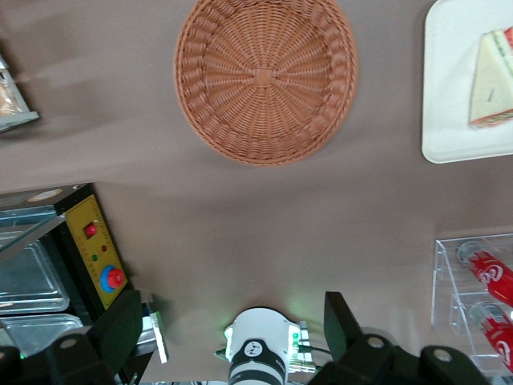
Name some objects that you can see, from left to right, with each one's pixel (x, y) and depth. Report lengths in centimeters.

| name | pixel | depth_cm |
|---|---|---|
| clear plastic container | [30, 283] | 64.1 |
| clear plastic container | [31, 334] | 70.1 |
| brown wicker basket | [262, 83] | 53.7 |
| white square plate | [454, 29] | 48.5 |
| clear plastic container | [456, 289] | 62.5 |
| red bottle | [495, 277] | 52.8 |
| red bottle | [497, 327] | 53.0 |

